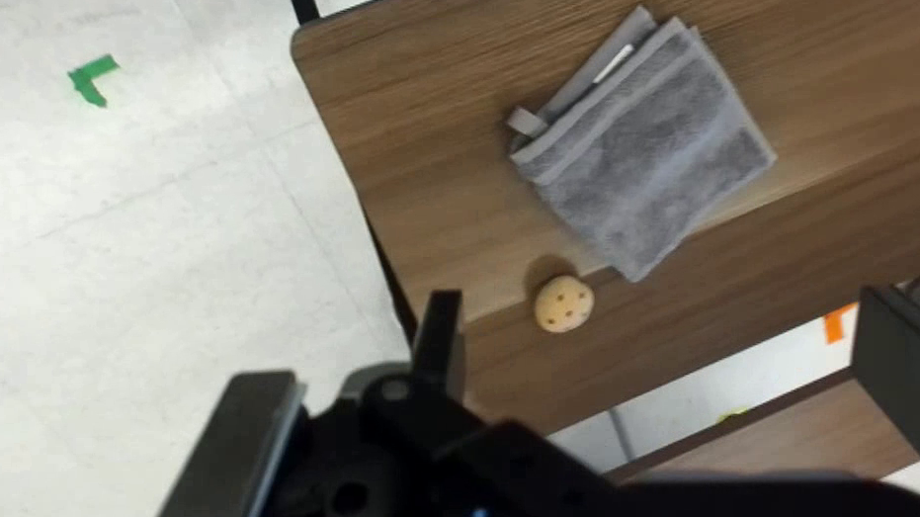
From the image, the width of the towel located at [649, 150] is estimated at 0.175 metres.
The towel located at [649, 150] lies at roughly 0.605 metres from the camera.
